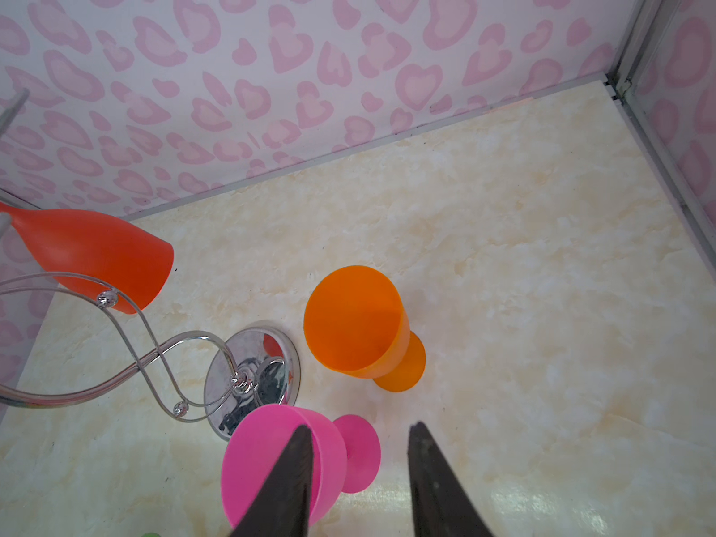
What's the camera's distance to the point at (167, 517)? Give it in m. 0.393 meters.
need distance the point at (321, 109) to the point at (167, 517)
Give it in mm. The distance is about 604 millimeters.
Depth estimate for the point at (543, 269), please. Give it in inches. The point at (543, 269) sits about 14.4 inches away.
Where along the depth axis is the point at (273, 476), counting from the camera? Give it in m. 0.072 meters.
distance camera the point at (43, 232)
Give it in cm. Depth: 25.5 centimeters.
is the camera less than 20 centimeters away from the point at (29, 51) No
